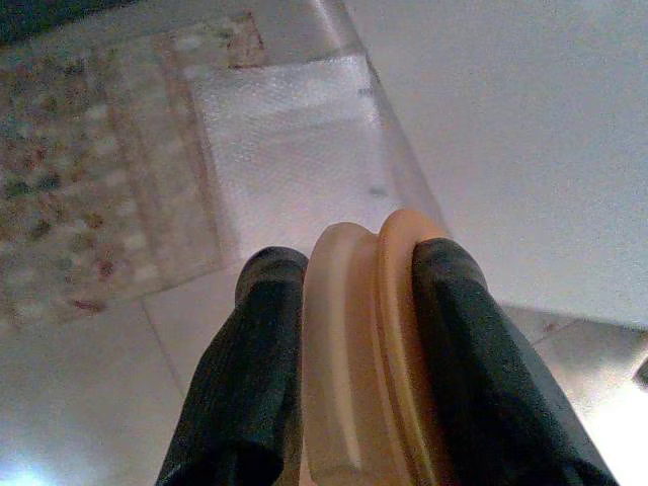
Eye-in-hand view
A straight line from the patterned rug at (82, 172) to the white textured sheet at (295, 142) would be 13.2 inches long.
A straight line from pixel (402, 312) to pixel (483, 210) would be 20.6 inches long.
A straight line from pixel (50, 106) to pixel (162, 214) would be 9.5 inches long.
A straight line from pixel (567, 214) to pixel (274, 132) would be 17.2 inches long.
